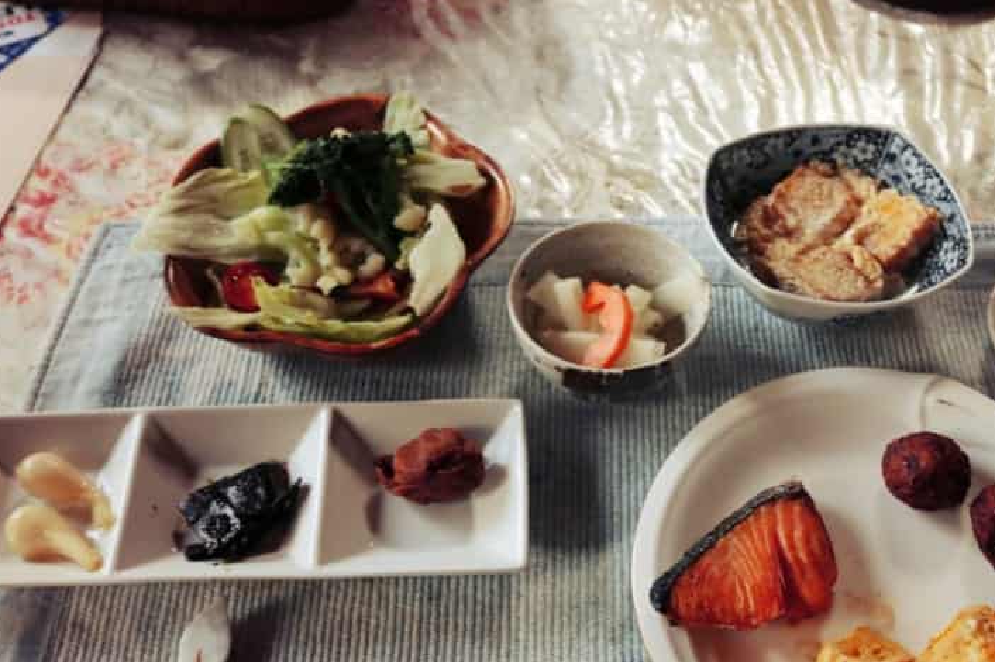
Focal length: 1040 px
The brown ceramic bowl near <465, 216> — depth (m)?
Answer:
0.481 metres
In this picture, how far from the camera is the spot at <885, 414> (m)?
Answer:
0.444 metres
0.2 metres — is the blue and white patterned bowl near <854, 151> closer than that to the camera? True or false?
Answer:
false
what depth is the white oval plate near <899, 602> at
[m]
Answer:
0.406 metres
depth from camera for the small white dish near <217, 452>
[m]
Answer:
0.439 metres
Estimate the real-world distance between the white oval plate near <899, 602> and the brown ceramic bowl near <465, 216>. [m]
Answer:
0.253 metres
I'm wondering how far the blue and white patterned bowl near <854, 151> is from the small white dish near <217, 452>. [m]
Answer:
0.321 metres
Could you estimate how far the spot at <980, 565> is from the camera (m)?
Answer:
0.412 metres
